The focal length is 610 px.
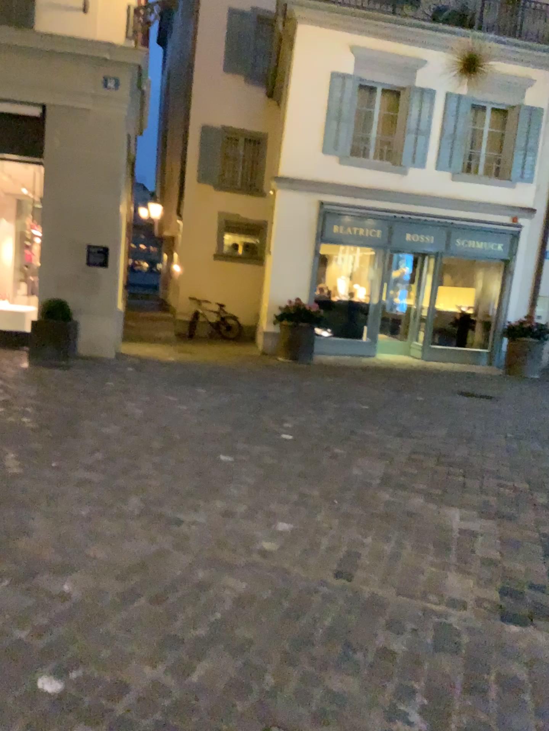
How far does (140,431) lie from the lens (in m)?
4.69

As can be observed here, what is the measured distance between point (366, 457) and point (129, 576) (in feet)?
8.06

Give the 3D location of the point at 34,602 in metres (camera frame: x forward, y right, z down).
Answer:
(2.24, -0.88, 0.91)

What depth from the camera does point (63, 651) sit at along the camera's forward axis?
6.46 ft

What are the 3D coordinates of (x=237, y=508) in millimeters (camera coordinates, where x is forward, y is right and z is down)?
(3395, -202, 845)

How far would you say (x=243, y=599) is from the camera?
7.96 ft

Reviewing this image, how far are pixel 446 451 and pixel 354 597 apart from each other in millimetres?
2616

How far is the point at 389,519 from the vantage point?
3426 millimetres

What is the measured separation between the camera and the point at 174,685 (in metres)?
1.87

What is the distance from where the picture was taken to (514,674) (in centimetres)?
212

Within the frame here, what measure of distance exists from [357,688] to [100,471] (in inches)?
89.6

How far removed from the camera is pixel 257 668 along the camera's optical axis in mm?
2006

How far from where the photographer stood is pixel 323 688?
194cm

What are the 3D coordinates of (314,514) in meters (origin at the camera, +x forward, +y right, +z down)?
(3.42, 0.23, 0.88)

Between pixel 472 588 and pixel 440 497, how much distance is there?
1.18 m

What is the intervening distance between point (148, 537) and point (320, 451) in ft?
6.37

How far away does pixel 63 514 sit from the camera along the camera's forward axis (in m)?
3.07
